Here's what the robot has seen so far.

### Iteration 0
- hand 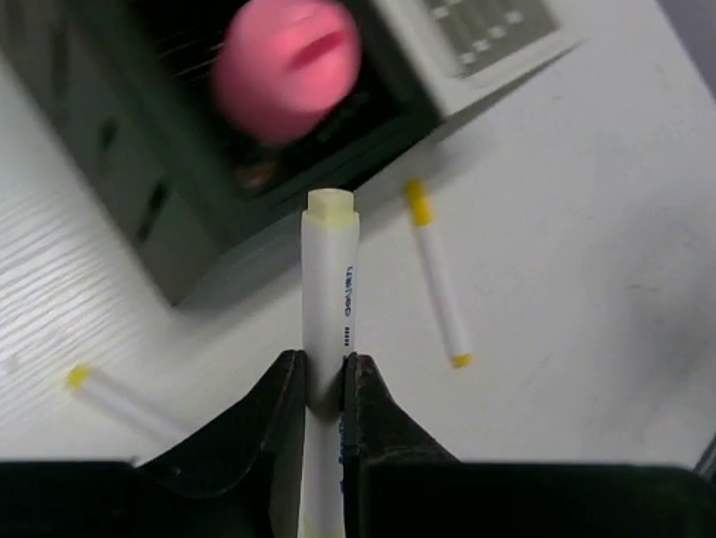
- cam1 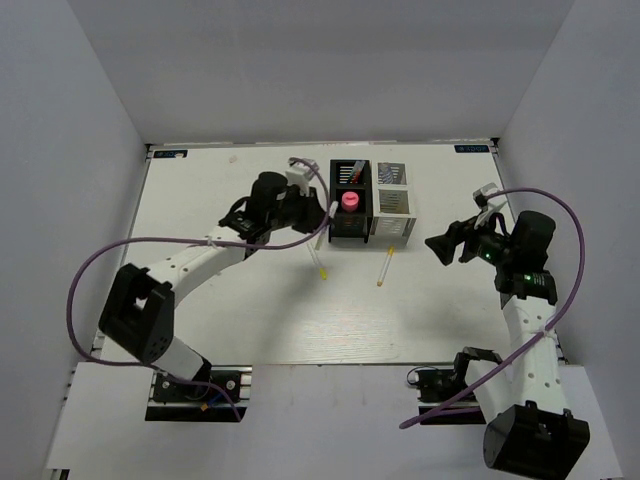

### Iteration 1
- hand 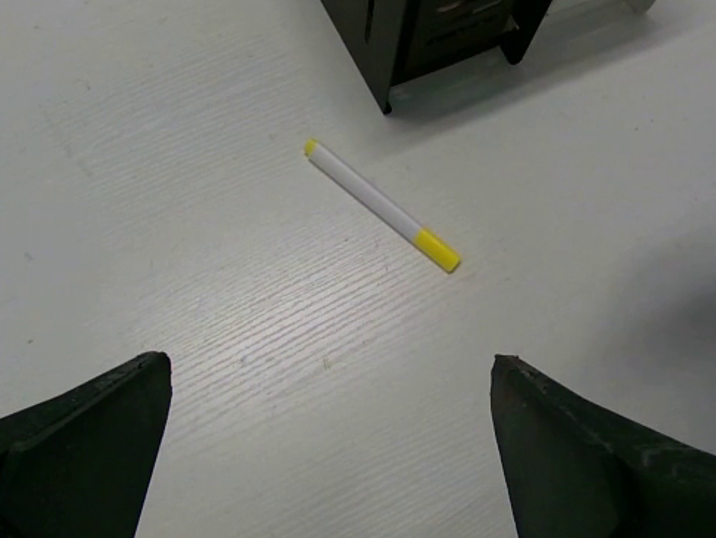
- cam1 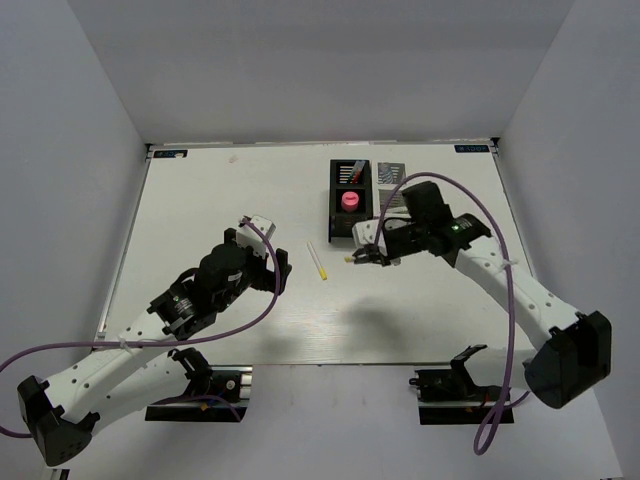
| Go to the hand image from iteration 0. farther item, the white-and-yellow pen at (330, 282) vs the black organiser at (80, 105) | The black organiser |
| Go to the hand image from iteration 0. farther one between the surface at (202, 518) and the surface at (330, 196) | The surface at (330, 196) |
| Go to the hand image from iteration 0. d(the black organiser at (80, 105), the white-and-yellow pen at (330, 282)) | 6 inches |
